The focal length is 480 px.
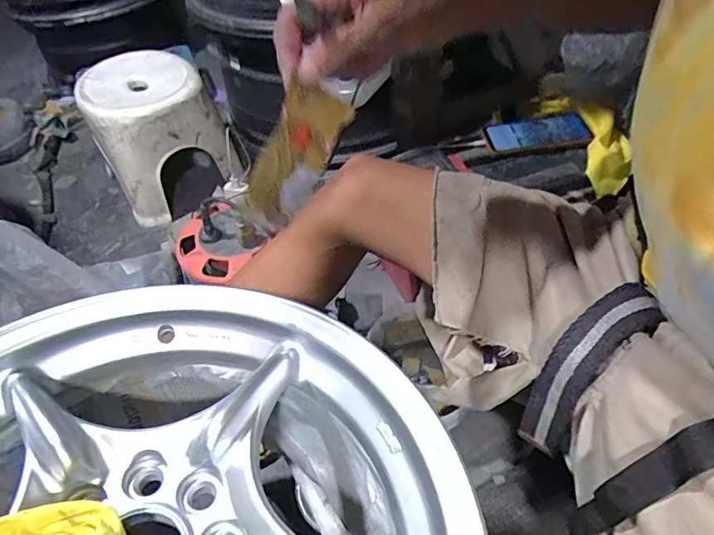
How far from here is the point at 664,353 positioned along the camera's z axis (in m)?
0.312

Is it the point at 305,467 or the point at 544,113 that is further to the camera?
the point at 544,113

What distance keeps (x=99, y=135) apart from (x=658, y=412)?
3.042 ft

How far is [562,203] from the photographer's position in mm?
505

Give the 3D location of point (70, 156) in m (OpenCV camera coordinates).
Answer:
(-0.639, -0.249, 1.075)

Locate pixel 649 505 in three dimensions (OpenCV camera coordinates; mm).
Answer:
(181, 147, 297)

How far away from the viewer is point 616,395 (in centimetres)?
33.2

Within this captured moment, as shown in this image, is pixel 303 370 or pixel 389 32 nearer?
pixel 389 32

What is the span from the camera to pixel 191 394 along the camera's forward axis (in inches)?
18.36

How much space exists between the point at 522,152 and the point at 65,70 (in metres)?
1.099

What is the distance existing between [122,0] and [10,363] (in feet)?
3.045

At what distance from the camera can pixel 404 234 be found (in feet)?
1.786

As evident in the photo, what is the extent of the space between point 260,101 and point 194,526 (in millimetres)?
825

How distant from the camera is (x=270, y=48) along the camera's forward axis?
831 millimetres

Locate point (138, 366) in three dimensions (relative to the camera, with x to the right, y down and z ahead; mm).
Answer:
(-190, 86, 420)

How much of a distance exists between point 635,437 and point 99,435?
0.358 metres

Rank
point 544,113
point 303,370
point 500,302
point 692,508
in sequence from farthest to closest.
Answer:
point 544,113 > point 500,302 > point 303,370 > point 692,508

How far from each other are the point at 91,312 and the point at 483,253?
0.358 m

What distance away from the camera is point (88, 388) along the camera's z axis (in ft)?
1.337

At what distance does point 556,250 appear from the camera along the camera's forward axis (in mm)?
445

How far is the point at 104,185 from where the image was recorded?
39.87 inches

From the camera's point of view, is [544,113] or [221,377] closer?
[221,377]

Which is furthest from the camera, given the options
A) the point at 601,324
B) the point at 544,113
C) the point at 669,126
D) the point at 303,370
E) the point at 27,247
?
the point at 544,113
